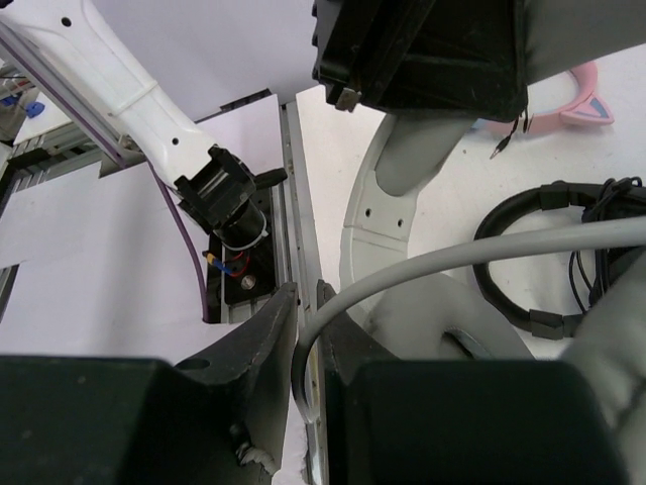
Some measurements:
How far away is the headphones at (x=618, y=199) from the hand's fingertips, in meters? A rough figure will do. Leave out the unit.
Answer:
0.32
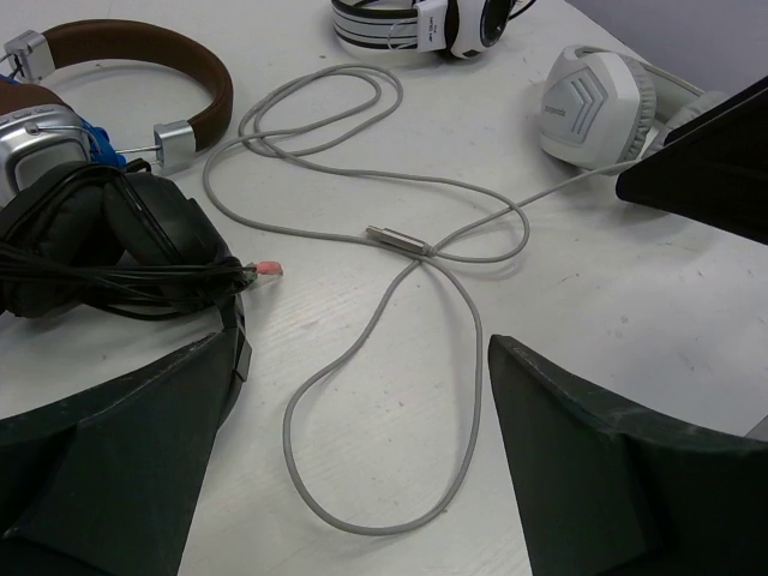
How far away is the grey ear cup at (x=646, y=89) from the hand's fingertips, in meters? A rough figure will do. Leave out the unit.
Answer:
0.35
